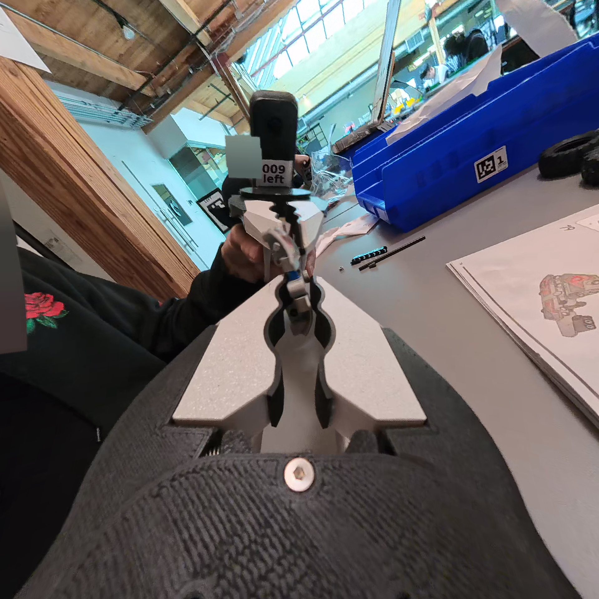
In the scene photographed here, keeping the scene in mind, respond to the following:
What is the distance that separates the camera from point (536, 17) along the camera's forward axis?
0.340m

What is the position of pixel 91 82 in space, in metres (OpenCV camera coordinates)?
(-2.839, -2.958, 3.426)

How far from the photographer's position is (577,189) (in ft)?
0.831

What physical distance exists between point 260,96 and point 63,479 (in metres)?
0.347

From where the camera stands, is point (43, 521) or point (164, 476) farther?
point (43, 521)

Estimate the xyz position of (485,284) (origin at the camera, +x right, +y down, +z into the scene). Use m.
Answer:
(0.159, -0.013, 0.215)

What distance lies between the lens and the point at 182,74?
410.0 centimetres

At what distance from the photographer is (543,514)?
10.1 cm

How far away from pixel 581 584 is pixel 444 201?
1.251ft

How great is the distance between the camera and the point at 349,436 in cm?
7.3

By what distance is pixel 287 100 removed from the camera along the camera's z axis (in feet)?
0.727

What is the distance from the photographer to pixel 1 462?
17.6 cm

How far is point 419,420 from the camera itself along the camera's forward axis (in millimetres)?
64

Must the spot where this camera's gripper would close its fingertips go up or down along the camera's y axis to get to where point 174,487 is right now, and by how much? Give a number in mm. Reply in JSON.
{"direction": "down", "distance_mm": 50}

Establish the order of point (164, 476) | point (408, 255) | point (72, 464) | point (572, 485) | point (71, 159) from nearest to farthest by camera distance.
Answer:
point (164, 476)
point (572, 485)
point (72, 464)
point (408, 255)
point (71, 159)

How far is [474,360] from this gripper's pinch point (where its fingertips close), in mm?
130

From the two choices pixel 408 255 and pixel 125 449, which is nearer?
pixel 125 449

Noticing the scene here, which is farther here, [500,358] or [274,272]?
[274,272]

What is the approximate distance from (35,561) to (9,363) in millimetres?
147

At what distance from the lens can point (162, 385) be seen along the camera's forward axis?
72 mm

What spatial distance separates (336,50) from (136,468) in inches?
268.17

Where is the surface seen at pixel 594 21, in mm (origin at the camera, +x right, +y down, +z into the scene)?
(3624, -3413, 3091)

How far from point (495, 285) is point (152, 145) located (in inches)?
226.96

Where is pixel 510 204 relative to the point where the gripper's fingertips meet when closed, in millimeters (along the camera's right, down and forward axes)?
(248, -98, 143)

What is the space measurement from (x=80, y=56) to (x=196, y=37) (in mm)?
1503

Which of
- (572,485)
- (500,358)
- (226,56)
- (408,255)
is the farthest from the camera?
(226,56)

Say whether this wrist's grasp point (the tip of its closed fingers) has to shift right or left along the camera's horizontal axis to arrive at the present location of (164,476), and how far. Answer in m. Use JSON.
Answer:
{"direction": "left", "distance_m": 0.027}
